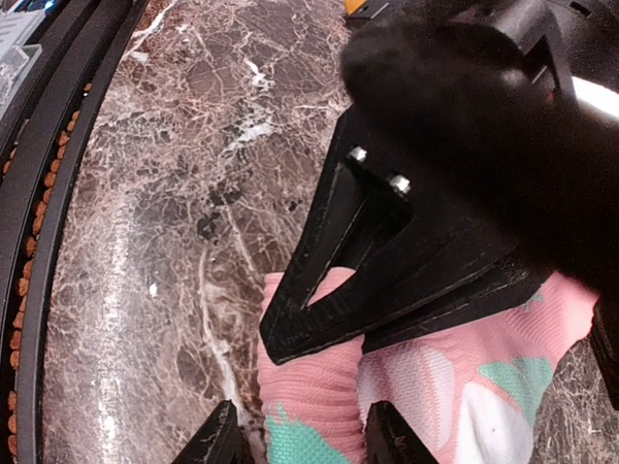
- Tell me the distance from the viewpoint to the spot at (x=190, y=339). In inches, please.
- 4.5 inches
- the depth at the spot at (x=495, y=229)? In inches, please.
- 2.5 inches
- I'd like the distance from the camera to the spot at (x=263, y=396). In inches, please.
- 3.7 inches
